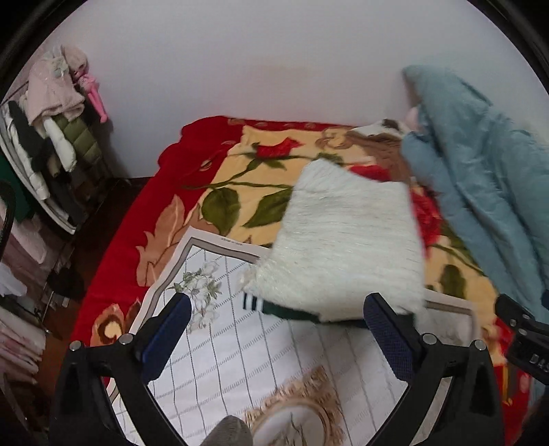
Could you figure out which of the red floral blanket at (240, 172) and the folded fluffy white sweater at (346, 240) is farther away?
the red floral blanket
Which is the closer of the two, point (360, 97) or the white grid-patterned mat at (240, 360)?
the white grid-patterned mat at (240, 360)
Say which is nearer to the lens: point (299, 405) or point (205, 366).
point (299, 405)
